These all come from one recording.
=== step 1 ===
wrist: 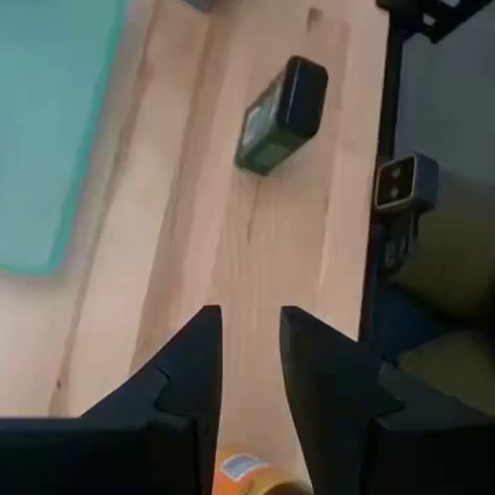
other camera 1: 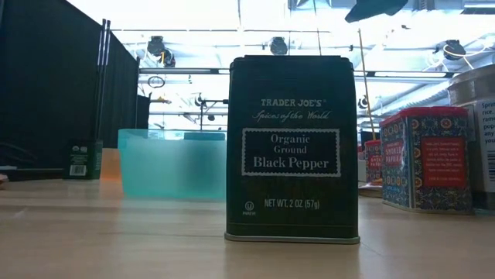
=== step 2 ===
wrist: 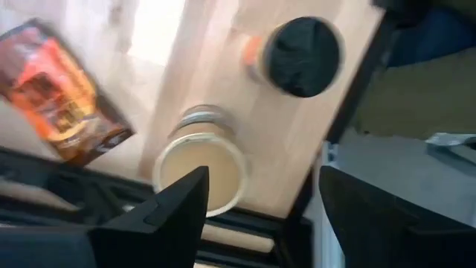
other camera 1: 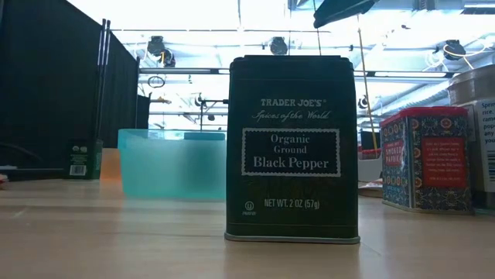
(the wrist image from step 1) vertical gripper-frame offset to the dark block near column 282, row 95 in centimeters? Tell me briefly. 5.2 centimetres up in the tool frame.
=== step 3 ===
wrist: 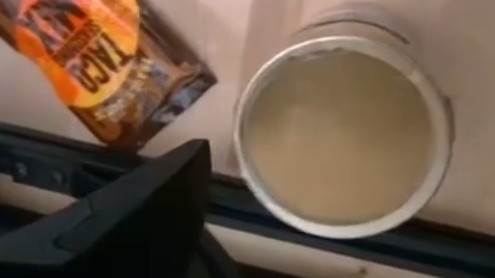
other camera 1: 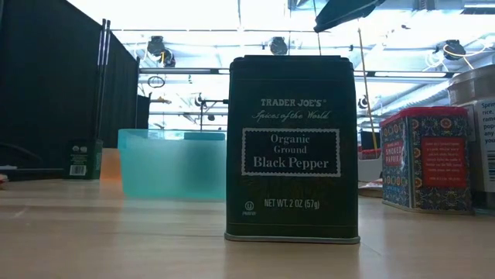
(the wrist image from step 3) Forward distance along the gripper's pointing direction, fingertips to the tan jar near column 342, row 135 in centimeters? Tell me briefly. Estimated 1.3 centimetres.
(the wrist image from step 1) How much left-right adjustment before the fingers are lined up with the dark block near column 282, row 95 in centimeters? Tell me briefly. Approximately 4.2 centimetres right.
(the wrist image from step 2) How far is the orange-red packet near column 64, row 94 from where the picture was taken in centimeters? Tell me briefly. About 21.8 centimetres from the camera.
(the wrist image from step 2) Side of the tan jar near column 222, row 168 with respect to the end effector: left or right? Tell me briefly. Left, no doubt.
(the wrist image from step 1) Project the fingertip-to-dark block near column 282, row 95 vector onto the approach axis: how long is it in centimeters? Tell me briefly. Close to 22.9 centimetres.
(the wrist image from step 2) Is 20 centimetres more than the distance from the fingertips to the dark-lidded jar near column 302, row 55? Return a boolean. True
